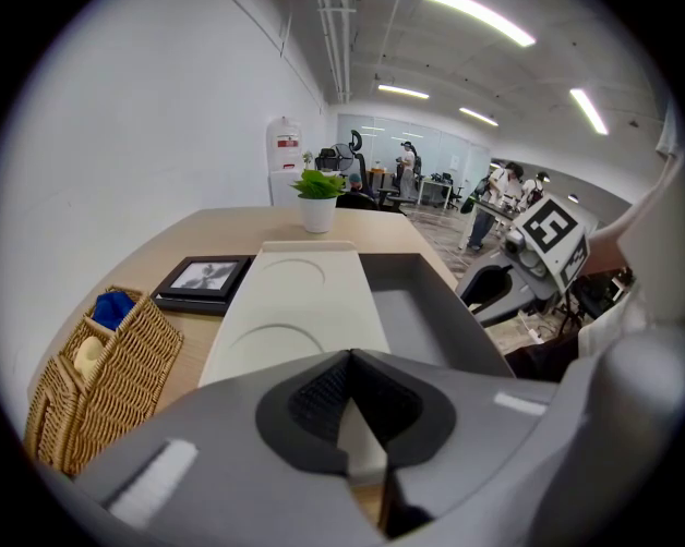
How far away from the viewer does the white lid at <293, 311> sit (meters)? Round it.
0.15
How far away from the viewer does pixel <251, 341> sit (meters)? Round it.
0.12
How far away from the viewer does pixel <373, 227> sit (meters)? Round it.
0.51
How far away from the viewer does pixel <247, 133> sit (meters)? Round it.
0.88
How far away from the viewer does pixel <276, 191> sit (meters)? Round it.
1.41
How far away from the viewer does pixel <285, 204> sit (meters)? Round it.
1.50
